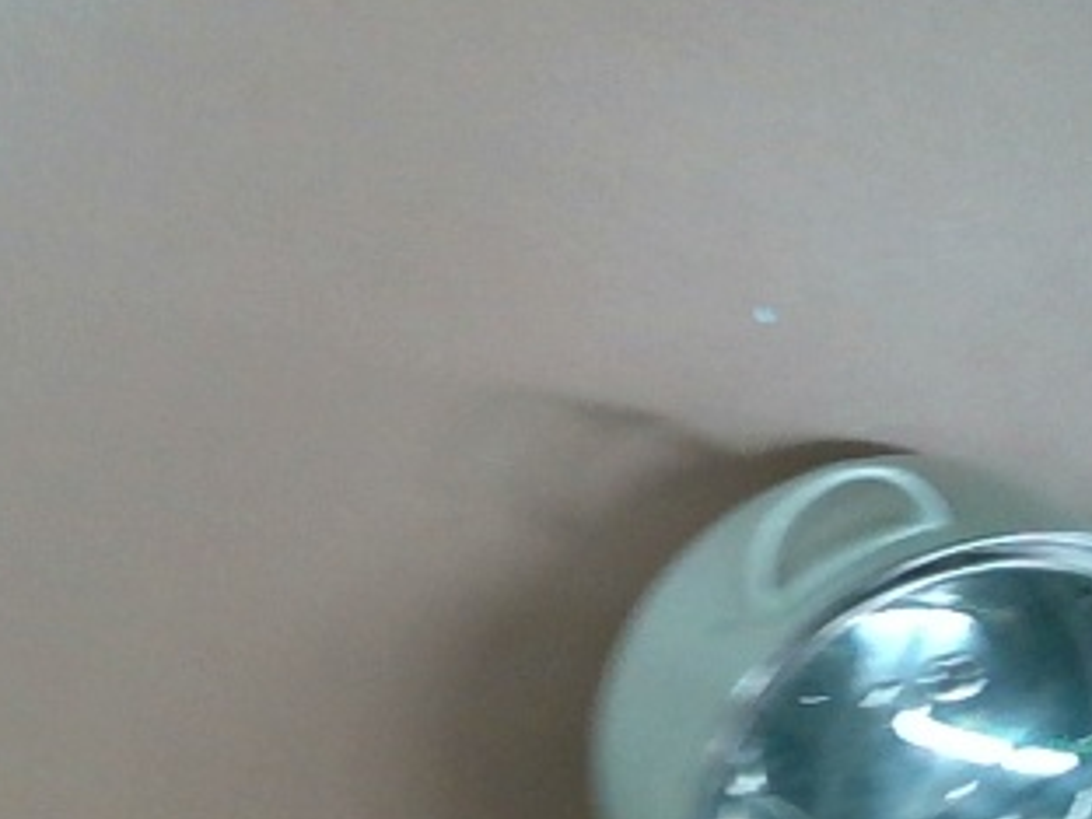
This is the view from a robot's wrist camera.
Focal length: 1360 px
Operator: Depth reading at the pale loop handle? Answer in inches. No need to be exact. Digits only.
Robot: 19
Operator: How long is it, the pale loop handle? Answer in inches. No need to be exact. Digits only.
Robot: 3
